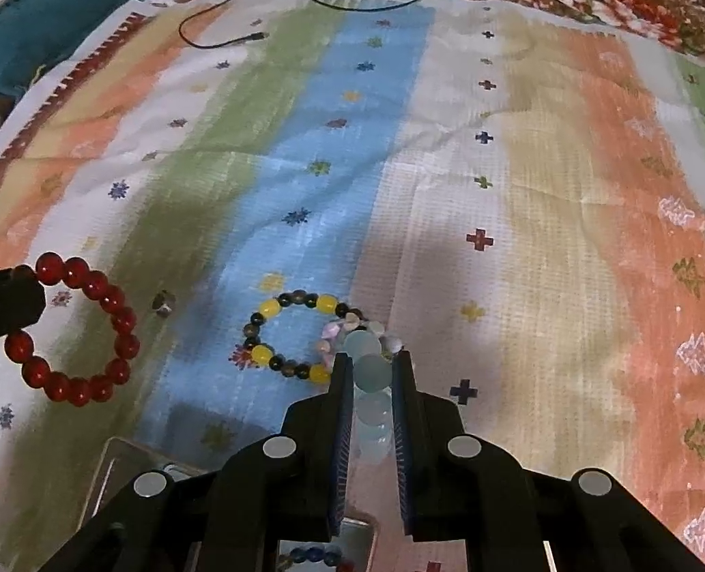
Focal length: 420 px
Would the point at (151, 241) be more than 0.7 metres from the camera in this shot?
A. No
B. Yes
A
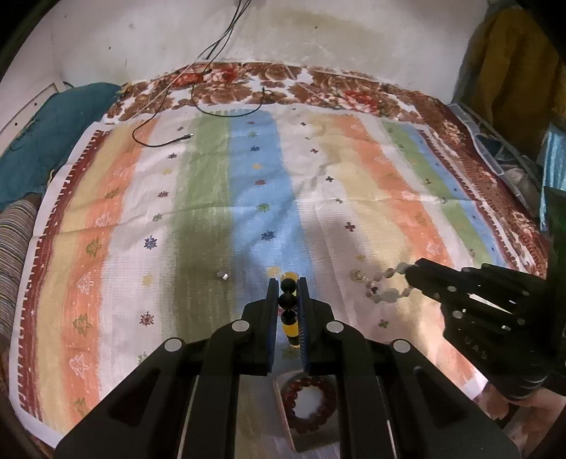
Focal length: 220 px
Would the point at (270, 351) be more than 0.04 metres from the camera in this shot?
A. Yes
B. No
A
